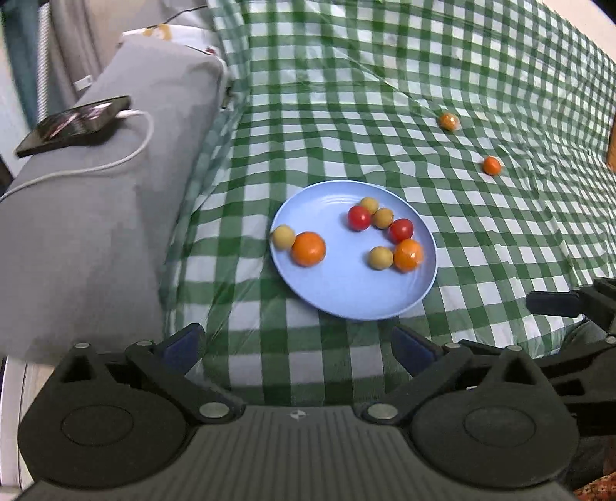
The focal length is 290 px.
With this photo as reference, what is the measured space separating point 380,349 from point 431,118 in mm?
525

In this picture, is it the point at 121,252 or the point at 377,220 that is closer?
the point at 121,252

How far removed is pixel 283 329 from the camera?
28.5 centimetres

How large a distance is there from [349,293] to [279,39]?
1.765 ft

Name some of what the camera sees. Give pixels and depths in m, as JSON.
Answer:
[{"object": "blue plate", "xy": [347, 293], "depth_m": 0.307}, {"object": "phone", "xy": [73, 125], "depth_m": 0.206}, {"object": "grey cushion", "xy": [96, 193], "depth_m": 0.196}]

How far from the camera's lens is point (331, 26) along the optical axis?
0.46 metres

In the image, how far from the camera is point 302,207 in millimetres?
358

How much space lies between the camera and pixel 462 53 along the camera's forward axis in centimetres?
48.8

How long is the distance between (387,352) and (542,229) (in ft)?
1.30

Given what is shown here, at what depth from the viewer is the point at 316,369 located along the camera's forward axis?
0.27 metres

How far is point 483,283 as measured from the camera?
319 millimetres

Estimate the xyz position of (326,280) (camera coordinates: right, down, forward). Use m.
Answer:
(0.028, 0.025, 0.314)

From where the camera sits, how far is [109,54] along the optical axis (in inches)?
23.52

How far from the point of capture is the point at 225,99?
1.557 ft

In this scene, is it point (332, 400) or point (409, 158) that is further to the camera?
point (409, 158)

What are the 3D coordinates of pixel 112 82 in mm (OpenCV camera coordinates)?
(-266, -246, 280)

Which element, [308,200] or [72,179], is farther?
[308,200]

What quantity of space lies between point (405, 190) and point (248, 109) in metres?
0.35
